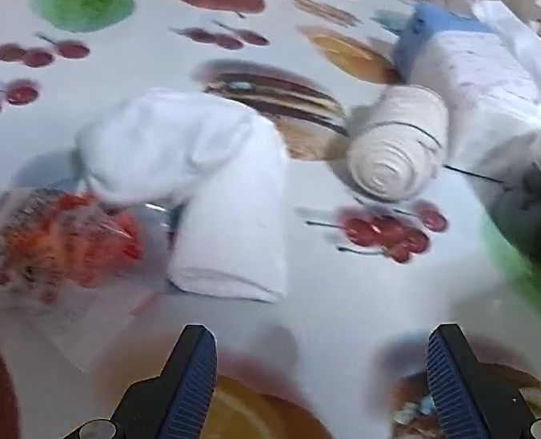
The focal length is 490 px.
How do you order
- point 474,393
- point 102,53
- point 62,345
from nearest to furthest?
1. point 474,393
2. point 62,345
3. point 102,53

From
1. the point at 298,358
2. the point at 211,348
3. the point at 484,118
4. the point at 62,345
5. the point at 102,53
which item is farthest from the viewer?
the point at 102,53

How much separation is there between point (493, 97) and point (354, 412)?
0.651ft

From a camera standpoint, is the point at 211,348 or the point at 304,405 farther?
the point at 304,405

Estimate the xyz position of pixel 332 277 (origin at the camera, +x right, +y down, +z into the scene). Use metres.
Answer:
(0.028, 0.026, 0.219)

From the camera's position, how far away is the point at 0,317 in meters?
0.163

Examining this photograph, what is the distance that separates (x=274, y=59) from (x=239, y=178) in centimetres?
16.4

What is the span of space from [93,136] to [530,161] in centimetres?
26.3

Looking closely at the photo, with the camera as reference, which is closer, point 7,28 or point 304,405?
point 304,405

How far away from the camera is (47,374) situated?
6.10 inches

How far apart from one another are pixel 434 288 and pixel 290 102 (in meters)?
0.150

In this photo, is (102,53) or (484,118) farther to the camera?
(102,53)

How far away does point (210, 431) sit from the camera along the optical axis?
0.517 feet

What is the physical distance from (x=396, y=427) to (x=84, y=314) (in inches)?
4.94

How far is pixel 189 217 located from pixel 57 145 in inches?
3.49

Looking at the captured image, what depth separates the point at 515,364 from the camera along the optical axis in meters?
0.208

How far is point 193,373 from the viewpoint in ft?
0.344

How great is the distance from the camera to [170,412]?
0.089m

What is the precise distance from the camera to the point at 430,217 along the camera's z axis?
0.875 ft

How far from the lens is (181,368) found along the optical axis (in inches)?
4.04

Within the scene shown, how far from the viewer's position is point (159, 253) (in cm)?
18.7

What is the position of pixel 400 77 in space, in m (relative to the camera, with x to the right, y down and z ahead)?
(0.104, -0.115, 0.377)

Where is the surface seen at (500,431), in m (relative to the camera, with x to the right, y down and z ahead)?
(0.040, 0.038, 0.074)
